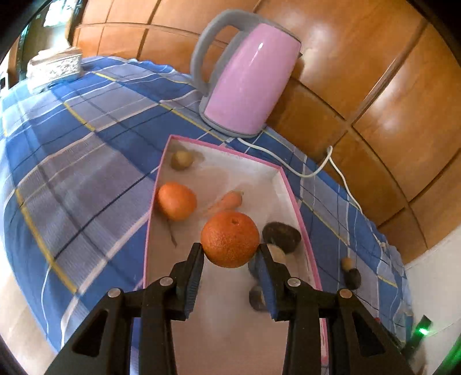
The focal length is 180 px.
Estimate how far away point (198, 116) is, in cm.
32.6
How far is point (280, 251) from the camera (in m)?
0.181
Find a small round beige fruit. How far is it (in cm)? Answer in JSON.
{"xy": [181, 159], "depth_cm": 21.0}
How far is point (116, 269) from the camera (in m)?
0.124
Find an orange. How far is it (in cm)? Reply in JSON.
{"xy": [229, 237], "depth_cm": 10.4}
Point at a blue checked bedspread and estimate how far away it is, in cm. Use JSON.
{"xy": [82, 145], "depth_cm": 17.8}
